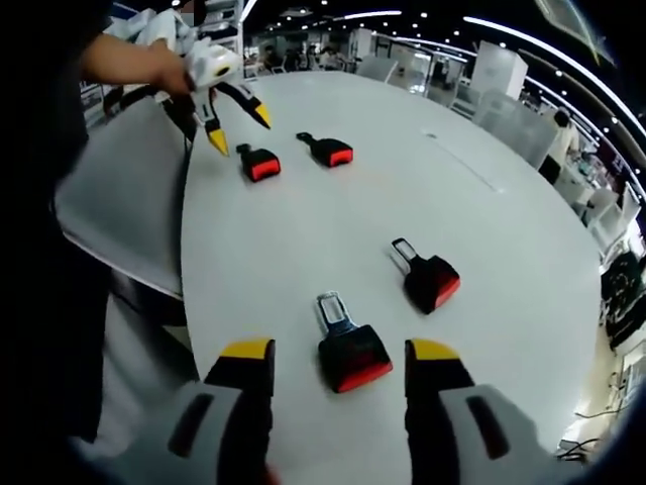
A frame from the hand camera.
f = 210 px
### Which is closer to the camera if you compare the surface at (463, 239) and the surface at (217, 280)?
The surface at (217, 280) is closest.

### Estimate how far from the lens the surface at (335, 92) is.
Close to 28.7 inches.

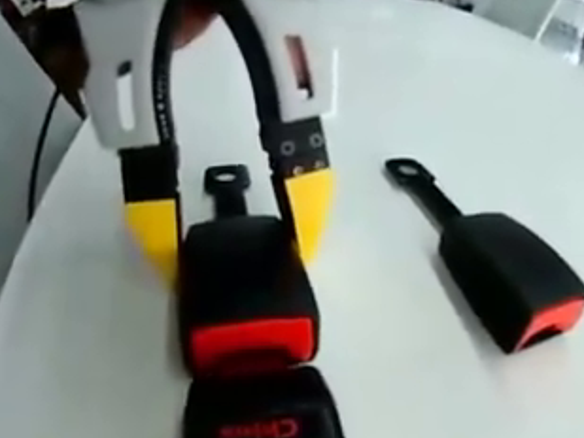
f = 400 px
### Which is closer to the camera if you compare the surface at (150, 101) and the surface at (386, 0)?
The surface at (150, 101) is closest.

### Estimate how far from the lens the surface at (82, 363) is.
Close to 5.7 inches.

